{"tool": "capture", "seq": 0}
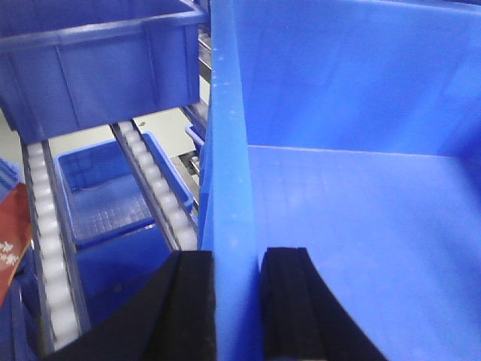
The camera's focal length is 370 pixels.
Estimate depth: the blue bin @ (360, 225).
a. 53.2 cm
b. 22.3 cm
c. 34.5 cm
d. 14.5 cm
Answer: c
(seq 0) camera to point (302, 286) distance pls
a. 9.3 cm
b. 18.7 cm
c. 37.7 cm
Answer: a
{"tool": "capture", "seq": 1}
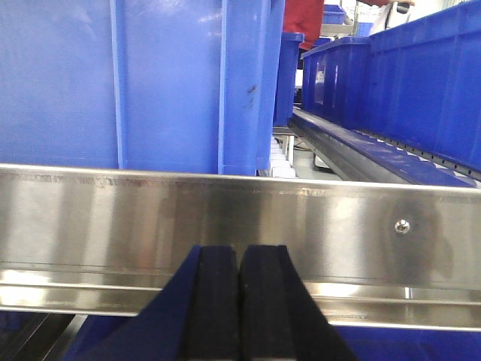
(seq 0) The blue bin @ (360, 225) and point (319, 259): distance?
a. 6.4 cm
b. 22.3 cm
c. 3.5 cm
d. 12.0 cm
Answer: a
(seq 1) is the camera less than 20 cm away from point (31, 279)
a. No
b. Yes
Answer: a
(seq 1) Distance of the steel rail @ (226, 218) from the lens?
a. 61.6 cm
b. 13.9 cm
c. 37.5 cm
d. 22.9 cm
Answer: d
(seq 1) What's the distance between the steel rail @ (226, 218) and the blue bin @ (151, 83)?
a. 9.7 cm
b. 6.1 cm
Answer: a
